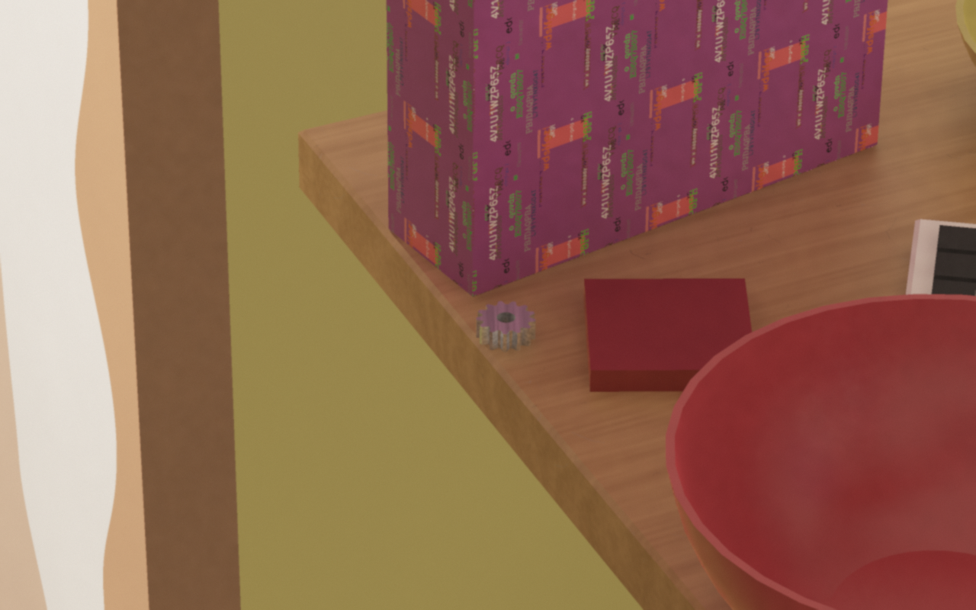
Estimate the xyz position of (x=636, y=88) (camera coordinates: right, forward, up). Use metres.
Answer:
(0.056, 1.450, 0.081)

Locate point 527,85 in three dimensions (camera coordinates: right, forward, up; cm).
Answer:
(1.4, 141.6, 8.0)

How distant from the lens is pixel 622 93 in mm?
1447

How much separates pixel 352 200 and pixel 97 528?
710 millimetres

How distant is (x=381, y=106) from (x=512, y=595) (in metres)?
0.617

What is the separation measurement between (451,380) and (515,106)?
1.265m

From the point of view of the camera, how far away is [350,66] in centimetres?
303.3

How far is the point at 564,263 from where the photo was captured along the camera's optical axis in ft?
4.831

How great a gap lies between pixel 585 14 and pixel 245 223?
4.730 ft

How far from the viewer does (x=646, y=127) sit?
1463 mm

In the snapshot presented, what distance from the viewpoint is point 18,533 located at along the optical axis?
87.5cm

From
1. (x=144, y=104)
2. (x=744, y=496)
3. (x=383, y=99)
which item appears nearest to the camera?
(x=144, y=104)

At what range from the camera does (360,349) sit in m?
2.706

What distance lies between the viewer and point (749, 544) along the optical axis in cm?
129.1

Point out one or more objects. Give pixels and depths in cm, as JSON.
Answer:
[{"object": "gear", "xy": [505, 326], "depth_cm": 142.2}]

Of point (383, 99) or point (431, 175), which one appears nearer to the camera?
point (431, 175)

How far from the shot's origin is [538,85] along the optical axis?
1.420 metres

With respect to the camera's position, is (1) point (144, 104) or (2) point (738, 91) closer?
(1) point (144, 104)
